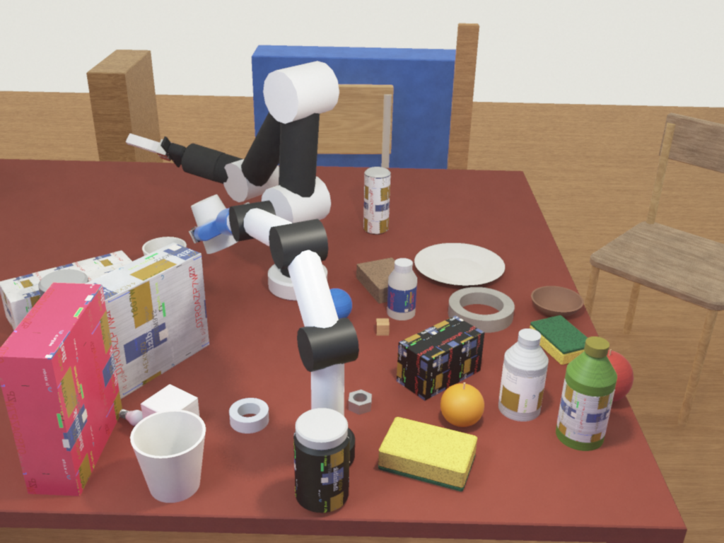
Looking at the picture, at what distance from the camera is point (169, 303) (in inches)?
45.41

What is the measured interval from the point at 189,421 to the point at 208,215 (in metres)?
0.466

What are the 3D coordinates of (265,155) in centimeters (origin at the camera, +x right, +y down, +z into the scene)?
(-17.7, -21.2, 142.6)

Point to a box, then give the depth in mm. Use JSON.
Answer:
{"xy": [61, 387], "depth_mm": 890}

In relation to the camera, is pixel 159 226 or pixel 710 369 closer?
pixel 159 226

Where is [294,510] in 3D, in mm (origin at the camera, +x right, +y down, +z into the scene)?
(-82, 292, 946)

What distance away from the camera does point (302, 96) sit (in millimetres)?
1193

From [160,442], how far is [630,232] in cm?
207.4

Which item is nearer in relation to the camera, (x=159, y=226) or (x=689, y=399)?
(x=159, y=226)

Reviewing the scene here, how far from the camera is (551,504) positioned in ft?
3.160

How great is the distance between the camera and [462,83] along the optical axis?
9.220ft

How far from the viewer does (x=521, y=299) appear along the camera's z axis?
140.5 cm

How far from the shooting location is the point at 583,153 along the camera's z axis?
15.501 feet

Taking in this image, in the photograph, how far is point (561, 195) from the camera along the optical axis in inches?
162.61

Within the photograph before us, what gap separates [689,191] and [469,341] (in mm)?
3492

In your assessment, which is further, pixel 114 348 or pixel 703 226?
pixel 703 226

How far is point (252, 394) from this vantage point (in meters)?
1.146

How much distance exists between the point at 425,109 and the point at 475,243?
1.586m
